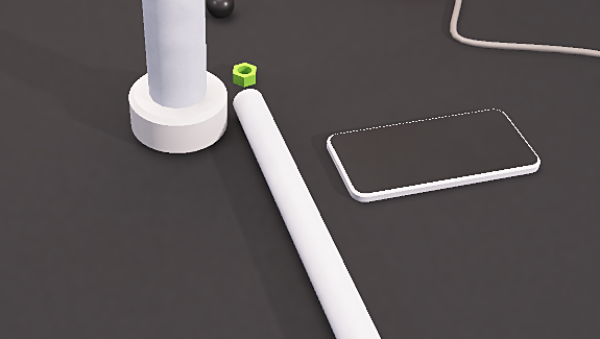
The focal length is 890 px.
- How far from the camera would you say the nut at column 244, row 74 is?
Options: 238 mm | 1345 mm | 423 mm | 755 mm
- 755 mm
- Find the difference in distance from the camera, the ball at column 220, row 3 versus the spot at pixel column 457, row 336.
Options: 400 mm | 152 mm | 247 mm | 649 mm
- 247 mm
- Q: distance between the spot at pixel column 295, row 231 and the nut at column 244, row 74?
Options: 198 mm | 96 mm | 850 mm | 410 mm
- 198 mm
- Give me the depth of the hammer at column 349, row 314.
Options: 547 mm | 1096 mm
- 547 mm
- depth from camera for the spot at pixel column 295, row 231
Options: 1003 mm | 606 mm
- 606 mm
